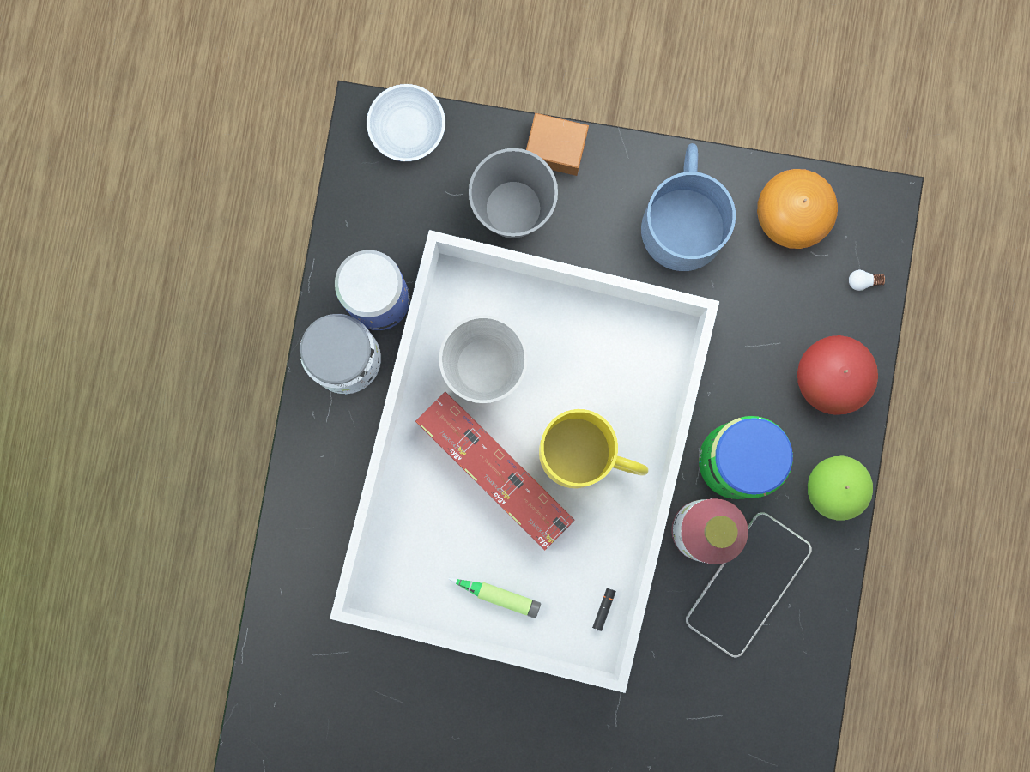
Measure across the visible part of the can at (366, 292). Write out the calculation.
Physical size ≈ 6.3 cm
Endpoints: (343, 305), (401, 275)
Size in the image = √((401 − 343)² + (305 − 275)²) = 65 px
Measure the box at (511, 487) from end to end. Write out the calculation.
Physical size ≈ 18.5 cm
Endpoints: (430, 406), (559, 534)
Size in the image = √((559 − 430)² + (534 − 406)²) = 182 px
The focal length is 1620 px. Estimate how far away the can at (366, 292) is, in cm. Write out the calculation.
Distance from the camera = focal length × physical size ÷ size in the image = 1620 × 6.3 ÷ 65 = 157.0 cm
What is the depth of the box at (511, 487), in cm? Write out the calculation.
Distance from the camera = focal length × physical size ÷ size in the image = 1620 × 18.5 ÷ 182 = 164.7 cm
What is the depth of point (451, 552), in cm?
167.7
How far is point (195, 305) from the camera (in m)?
2.458
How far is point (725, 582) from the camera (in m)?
1.669
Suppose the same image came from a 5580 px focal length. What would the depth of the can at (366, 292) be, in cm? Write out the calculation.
Distance from the camera = focal length × physical size ÷ size in the image = 5580 × 6.3 ÷ 65 = 540.8 cm
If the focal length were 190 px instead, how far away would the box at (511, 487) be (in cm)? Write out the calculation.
Distance from the camera = focal length × physical size ÷ size in the image = 190 × 18.5 ÷ 182 = 19.3 cm
